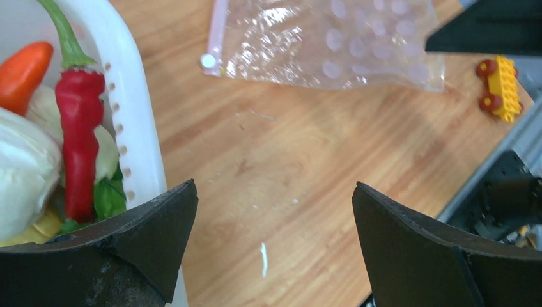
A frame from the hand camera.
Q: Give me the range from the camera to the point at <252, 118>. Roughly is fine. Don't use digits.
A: Thirty-two centimetres
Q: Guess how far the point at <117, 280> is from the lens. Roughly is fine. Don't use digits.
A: Eight centimetres
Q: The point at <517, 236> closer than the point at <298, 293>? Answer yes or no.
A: No
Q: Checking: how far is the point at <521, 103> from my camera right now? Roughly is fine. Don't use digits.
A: Forty-eight centimetres
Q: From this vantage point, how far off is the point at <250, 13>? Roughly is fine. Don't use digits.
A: Thirty-five centimetres
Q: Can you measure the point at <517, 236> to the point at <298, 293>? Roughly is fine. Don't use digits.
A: Thirty-six centimetres
